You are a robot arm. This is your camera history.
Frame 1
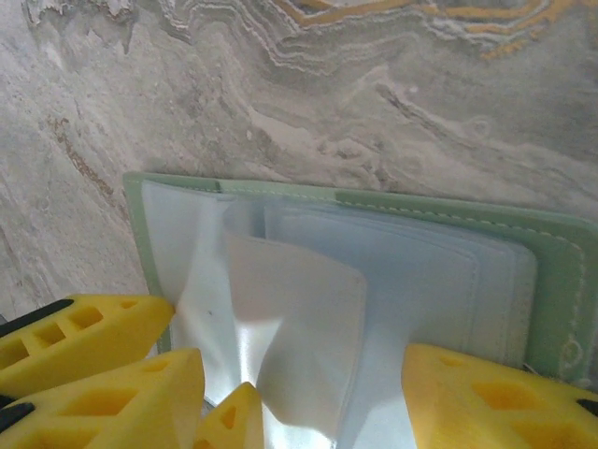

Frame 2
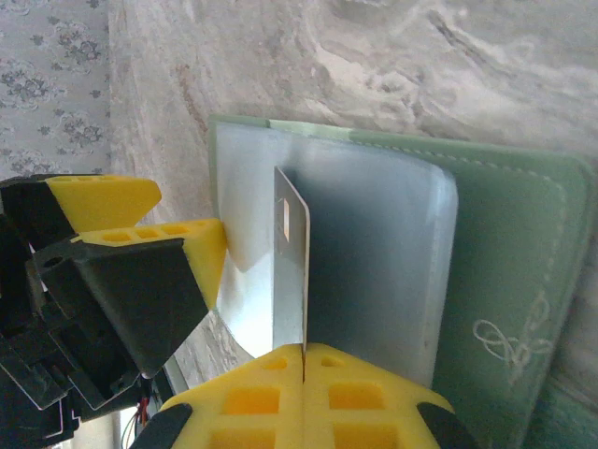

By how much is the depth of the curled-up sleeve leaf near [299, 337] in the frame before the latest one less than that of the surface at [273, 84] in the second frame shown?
26 mm
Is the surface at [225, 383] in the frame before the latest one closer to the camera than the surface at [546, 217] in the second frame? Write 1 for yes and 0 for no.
0
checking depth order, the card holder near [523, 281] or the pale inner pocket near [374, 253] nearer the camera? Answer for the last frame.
the card holder
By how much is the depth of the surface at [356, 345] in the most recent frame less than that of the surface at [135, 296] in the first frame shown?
49 mm
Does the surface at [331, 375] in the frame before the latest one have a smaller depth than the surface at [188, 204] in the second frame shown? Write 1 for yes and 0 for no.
1
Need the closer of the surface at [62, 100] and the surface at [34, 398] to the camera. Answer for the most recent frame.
the surface at [34, 398]
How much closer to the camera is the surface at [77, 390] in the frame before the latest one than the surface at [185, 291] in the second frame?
77 mm
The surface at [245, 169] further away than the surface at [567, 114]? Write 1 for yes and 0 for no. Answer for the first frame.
1
